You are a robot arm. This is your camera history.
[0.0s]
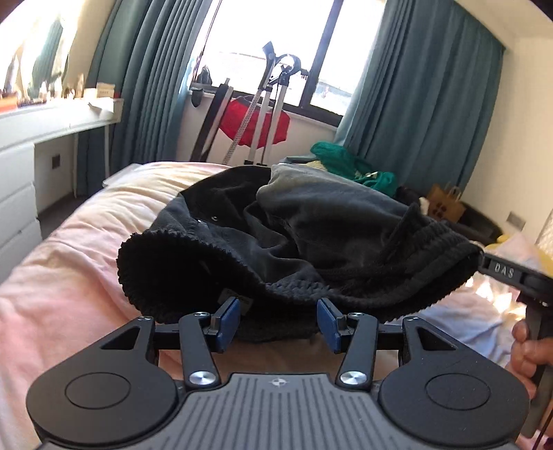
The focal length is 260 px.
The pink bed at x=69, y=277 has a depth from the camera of 0.213 m.
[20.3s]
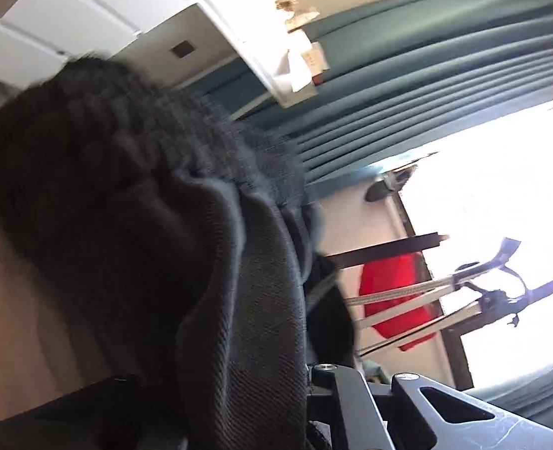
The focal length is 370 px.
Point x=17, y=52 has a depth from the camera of 0.706 m.
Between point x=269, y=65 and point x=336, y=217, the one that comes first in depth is point x=269, y=65.
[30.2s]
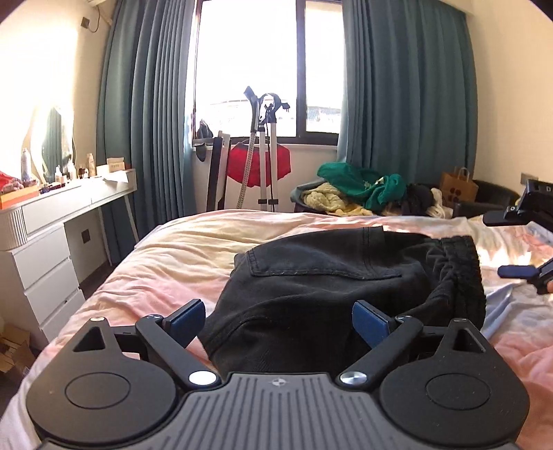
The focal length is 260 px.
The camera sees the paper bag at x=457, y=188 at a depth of 1.572 m.
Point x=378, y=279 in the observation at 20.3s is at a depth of 1.223 m.
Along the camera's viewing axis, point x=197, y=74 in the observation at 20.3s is 1.761 m out.
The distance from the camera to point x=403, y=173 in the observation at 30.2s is 1.782 m.
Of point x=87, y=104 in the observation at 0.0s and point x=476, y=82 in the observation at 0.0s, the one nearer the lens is point x=87, y=104 in the observation at 0.0s.
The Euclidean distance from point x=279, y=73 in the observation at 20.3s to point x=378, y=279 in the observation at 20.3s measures 0.827 m.
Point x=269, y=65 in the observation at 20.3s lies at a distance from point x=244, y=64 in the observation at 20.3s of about 0.490 m.
